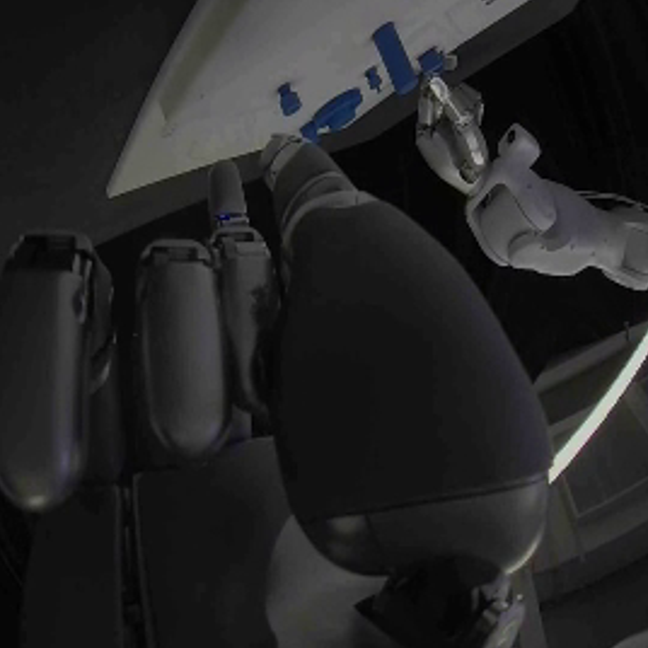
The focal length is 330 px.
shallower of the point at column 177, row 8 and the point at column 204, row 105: point at column 177, row 8
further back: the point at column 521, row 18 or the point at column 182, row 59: point at column 521, row 18
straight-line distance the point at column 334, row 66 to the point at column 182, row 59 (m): 0.113
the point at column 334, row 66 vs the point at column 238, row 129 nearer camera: point at column 334, row 66
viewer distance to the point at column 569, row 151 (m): 1.053
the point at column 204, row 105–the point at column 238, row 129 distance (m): 0.111
